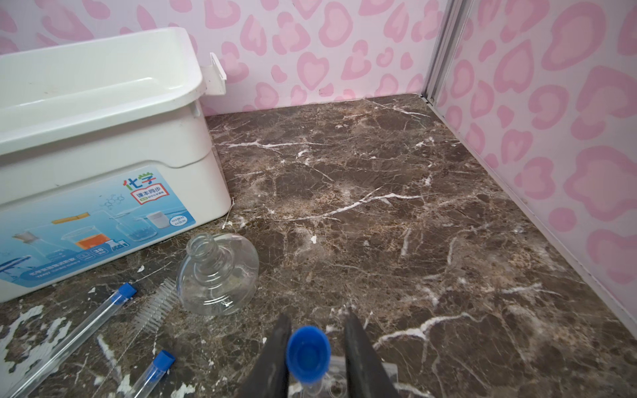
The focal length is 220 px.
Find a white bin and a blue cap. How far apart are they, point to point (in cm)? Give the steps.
White bin: pixel (107, 154), depth: about 19.2 cm
Blue cap: pixel (308, 353), depth: about 8.3 cm
Offset in the image plane: about 19.9 cm
Depth offset = 19.2 - 8.3 = 10.9 cm
Distance = sqrt(offset in the image plane^2 + depth offset^2) = sqrt(19.9^2 + 10.9^2) = 22.7 cm
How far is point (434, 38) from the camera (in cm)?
49.7
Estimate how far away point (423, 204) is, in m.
0.32
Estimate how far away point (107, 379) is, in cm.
20.8
